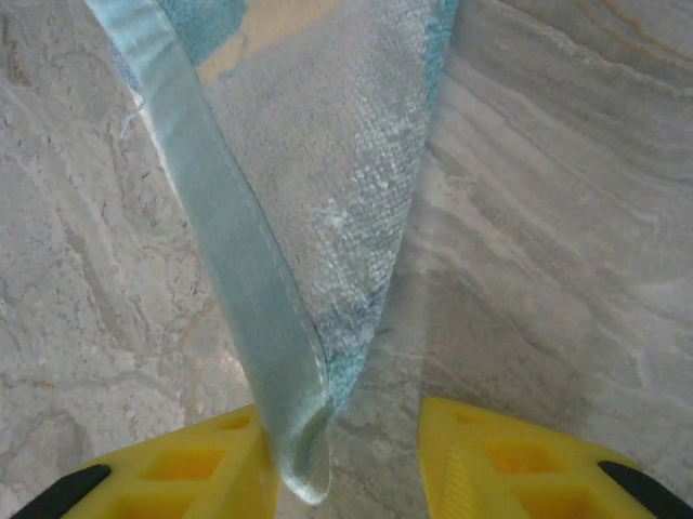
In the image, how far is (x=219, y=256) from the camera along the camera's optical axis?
115 millimetres

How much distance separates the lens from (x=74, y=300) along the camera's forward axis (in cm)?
13.0

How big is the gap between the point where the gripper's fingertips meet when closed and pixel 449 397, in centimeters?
2.2

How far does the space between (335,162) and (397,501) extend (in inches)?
3.15

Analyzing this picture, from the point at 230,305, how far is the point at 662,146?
0.105 m

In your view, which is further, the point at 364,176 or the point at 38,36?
the point at 38,36

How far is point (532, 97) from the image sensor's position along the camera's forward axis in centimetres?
9.5

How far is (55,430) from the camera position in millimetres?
126

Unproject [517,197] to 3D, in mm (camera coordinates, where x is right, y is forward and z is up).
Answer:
(37, 93, 14)

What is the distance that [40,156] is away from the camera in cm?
14.1

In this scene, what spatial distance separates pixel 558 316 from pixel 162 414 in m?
0.103

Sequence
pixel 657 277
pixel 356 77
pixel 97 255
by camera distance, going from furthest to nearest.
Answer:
pixel 97 255, pixel 356 77, pixel 657 277

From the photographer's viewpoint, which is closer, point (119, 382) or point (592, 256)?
point (592, 256)

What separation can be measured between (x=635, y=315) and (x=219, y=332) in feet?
0.317

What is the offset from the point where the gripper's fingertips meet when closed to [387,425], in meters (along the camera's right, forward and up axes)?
(0.008, 0.003, -0.002)

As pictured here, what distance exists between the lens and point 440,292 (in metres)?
0.096

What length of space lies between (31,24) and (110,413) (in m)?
0.139

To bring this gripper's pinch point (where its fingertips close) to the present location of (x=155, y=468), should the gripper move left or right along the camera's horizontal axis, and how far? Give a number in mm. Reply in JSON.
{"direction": "left", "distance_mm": 31}

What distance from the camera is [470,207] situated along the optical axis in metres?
0.096

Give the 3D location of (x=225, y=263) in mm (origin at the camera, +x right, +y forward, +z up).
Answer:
(-33, 114, -1)

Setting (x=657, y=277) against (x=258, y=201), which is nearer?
(x=657, y=277)

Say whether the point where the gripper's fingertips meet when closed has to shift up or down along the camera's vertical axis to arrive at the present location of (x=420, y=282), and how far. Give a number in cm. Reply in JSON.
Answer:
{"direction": "up", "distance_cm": 3.0}

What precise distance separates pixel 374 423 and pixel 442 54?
89 mm

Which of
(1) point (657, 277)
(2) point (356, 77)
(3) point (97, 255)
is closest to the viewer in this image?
(1) point (657, 277)

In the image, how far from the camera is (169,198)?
123 mm

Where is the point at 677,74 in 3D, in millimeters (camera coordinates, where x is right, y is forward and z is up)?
(68, 86, 38)

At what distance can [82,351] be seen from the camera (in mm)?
127
